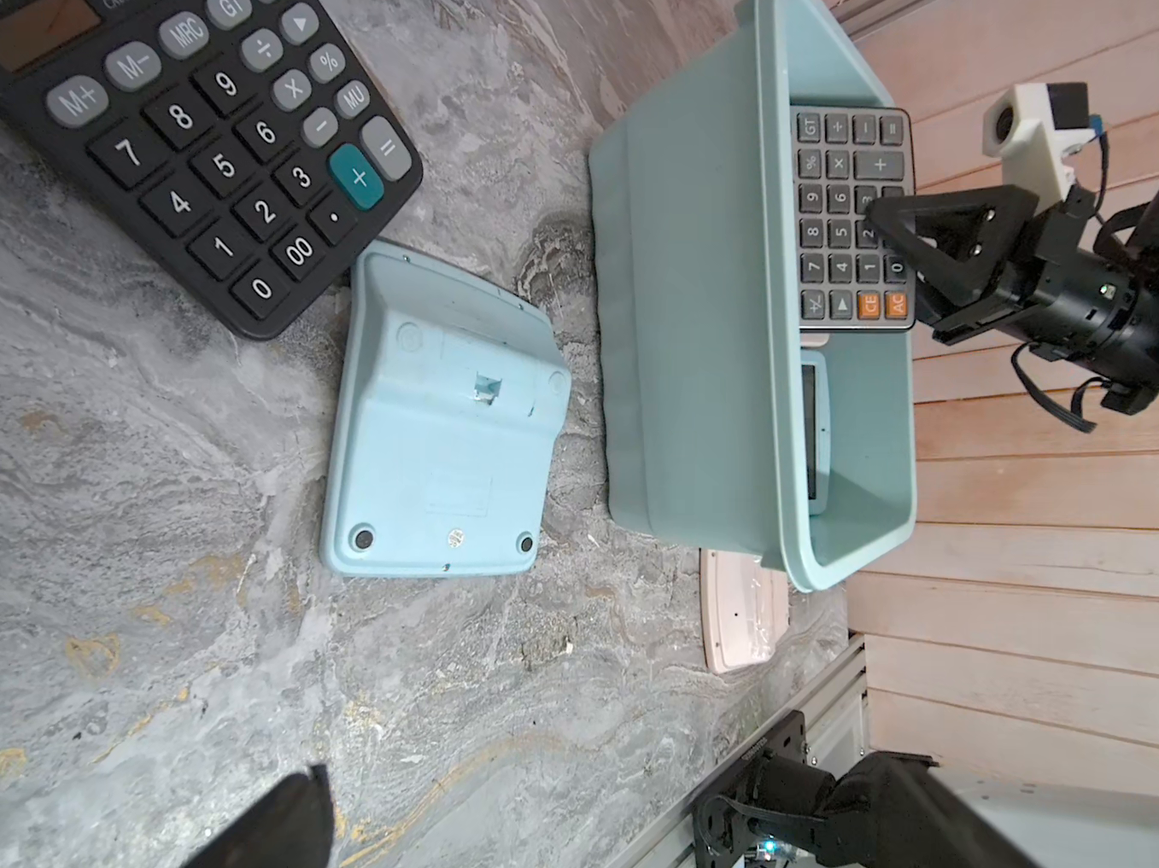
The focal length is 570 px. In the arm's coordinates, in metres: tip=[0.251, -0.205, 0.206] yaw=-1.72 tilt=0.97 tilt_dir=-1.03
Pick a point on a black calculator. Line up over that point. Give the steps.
Black calculator: at (164, 58)
Spot straight below the gripper: (234, 632)
Gap right in the image ≈ -0.037 m
Gap up in the image ≈ 0.185 m
Image right, in the arm's axes = (cos(yaw), sin(yaw)) = (cos(-1.72), sin(-1.72)) = (-0.149, -0.989)
Image up, in the arm's axes = (-sin(yaw), cos(yaw)) = (0.989, -0.149)
Move = gap right · image right + gap up · image up = -0.037 · (-0.149, -0.989) + 0.185 · (0.989, -0.149) = (0.188, 0.009) m
New position = tip + move = (0.251, -0.205) + (0.188, 0.009) = (0.439, -0.196) m
Length of the move = √(0.188² + 0.009²) = 0.188 m
Lined up to begin with (within 0.02 m)? 0.188 ≥ 0.02, so no
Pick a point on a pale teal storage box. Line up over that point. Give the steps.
Pale teal storage box: at (693, 161)
Spot straight below the gripper: (234, 632)
Gap right in the image ≈ 0.175 m
Gap up in the image ≈ 0.215 m
Image right, in the arm's axes = (cos(yaw), sin(yaw)) = (cos(-1.72), sin(-1.72)) = (-0.149, -0.989)
Image up, in the arm's axes = (-sin(yaw), cos(yaw)) = (0.989, -0.149)
Move = gap right · image right + gap up · image up = 0.175 · (-0.149, -0.989) + 0.215 · (0.989, -0.149) = (0.187, -0.205) m
New position = tip + move = (0.251, -0.205) + (0.187, -0.205) = (0.438, -0.410) m
Length of the move = √(0.187² + (-0.205)²) = 0.277 m
Lined up to begin with (within 0.02 m)? 0.277 ≥ 0.02, so no
